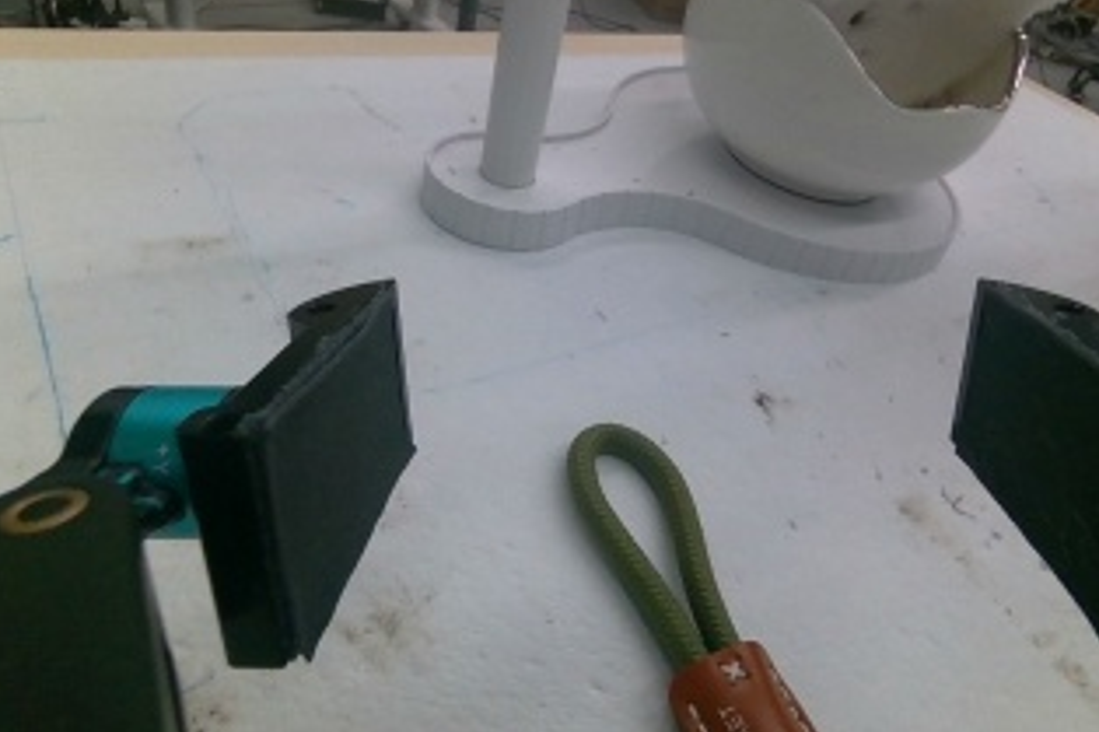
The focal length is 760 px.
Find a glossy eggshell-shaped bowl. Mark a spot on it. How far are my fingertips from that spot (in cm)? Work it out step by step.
Where the fingertips would meet: pixel (685, 361), depth ≈ 11.2 cm
Glossy eggshell-shaped bowl: pixel (803, 117), depth ≈ 27.3 cm
Ahead = object depth − fingertip depth = 27.3 − 11.2 = 16.1 cm
Right of the fingertips ≈ 5.8 cm
Down from the fingertips ≈ -7.8 cm
Distance = √(ahead² + right² + down²) = √(16.1² + 5.8² + (-7.8)²) = 18.8 cm
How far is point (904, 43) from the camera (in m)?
0.30
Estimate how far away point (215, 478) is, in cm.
6.6
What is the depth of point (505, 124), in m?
0.25
